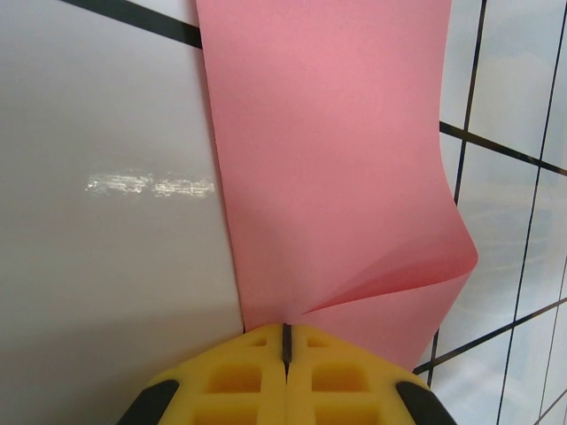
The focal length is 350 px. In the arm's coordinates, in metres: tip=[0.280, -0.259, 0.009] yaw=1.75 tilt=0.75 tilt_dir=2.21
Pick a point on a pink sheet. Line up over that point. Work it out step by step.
Pink sheet: pixel (353, 247)
Going straight down, the gripper lands at: (280, 338)
Offset right in the image ~ 0.028 m
Offset up in the image ~ 0.021 m
Image right, in the arm's axes = (cos(yaw), sin(yaw)) = (cos(1.75), sin(1.75)) = (-0.178, 0.984)
Image up, in the arm's axes = (-sin(yaw), cos(yaw)) = (-0.984, -0.178)
Move = offset right * image right + offset up * image up = 0.028 * (-0.178, 0.984) + 0.021 * (-0.984, -0.178) = (-0.026, 0.024) m
Goal = tip + move = (0.280, -0.259) + (-0.026, 0.024) = (0.254, -0.235) m
Distance to move = sqrt((-0.026)**2 + 0.024**2) = 0.035 m
Lined up to begin with (within 0.02 m)? 0.035 >= 0.02, so no
